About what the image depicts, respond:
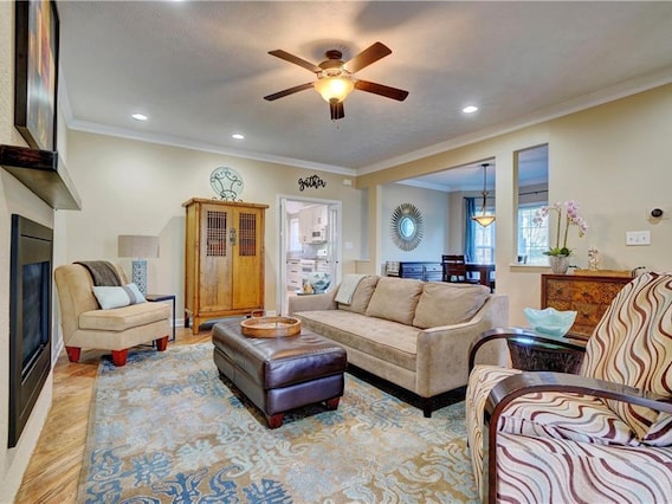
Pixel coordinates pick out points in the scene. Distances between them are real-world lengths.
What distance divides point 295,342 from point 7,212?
164 centimetres

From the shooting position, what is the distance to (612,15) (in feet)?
7.54

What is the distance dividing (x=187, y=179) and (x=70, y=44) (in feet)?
7.94

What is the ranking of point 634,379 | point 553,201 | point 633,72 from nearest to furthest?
point 634,379 < point 633,72 < point 553,201

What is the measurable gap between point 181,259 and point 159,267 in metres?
0.31

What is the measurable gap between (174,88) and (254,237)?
2.14 m

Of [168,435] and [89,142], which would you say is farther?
[89,142]

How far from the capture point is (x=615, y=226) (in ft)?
11.0

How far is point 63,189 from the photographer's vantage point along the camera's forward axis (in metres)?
1.58

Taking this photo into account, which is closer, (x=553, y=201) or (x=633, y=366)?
(x=633, y=366)

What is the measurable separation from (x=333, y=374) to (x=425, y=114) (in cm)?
312

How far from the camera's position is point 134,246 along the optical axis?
410 cm

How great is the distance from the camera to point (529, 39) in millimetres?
2549

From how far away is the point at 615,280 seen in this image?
2938mm

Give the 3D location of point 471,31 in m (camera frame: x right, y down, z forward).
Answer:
(0.96, -1.57, 2.46)

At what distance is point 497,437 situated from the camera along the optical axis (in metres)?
1.14

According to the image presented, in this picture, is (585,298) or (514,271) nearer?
(585,298)

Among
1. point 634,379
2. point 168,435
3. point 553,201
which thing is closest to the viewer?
point 634,379

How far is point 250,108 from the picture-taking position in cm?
377

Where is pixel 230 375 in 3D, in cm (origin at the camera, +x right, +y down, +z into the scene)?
(-80, 93, 258)

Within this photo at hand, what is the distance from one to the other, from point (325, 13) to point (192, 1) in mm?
846

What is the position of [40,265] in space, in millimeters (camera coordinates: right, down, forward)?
(-1627, 75, 1875)

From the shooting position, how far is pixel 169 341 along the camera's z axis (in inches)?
162
